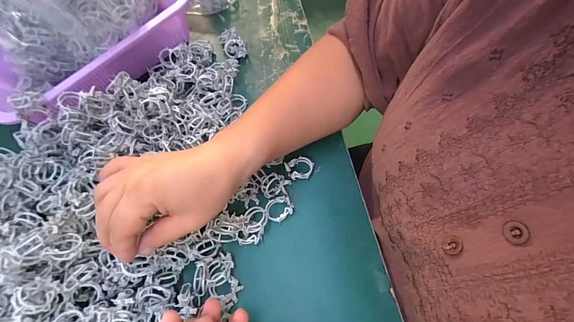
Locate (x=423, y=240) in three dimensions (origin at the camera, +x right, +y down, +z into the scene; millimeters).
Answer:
(97, 57, 195)

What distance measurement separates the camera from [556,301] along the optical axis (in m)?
0.132

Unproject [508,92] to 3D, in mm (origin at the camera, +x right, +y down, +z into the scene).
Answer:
(129, -40, 160)

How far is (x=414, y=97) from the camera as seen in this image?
0.209m

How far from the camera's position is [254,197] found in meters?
0.316

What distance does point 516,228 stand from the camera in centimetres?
15.5

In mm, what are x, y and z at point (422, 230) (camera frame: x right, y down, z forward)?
(99, 50, 199)

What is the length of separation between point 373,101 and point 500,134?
14.7cm

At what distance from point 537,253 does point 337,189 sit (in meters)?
0.185

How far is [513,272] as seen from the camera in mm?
150

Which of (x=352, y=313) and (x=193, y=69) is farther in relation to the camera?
(x=193, y=69)

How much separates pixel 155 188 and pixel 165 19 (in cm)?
25.3

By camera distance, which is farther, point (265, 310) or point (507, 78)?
point (265, 310)

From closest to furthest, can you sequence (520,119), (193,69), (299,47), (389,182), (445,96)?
(520,119) < (445,96) < (389,182) < (193,69) < (299,47)

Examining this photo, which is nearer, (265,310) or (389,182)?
(389,182)

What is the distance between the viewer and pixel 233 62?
1.205ft

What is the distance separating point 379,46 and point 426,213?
15.2 centimetres

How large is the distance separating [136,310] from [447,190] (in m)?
0.283

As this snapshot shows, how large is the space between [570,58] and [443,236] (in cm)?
12.1

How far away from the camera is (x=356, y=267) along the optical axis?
27.6 cm

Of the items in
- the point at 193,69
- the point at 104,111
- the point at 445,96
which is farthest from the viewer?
the point at 193,69

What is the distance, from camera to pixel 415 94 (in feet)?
0.681

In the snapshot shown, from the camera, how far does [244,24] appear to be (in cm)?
43.0
